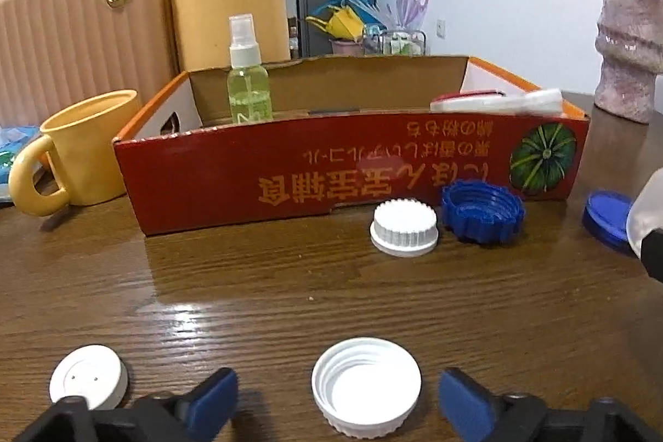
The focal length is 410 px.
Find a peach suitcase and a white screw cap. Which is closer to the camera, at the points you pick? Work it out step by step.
Peach suitcase: pixel (86, 27), depth ≈ 32.9 cm
White screw cap: pixel (403, 228), depth ≈ 22.9 cm
Depths: 22.9 < 32.9
Closer: white screw cap
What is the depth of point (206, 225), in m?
0.26
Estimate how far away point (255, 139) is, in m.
0.23
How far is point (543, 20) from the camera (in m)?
0.93
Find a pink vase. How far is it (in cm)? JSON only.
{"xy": [635, 27], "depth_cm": 40.4}
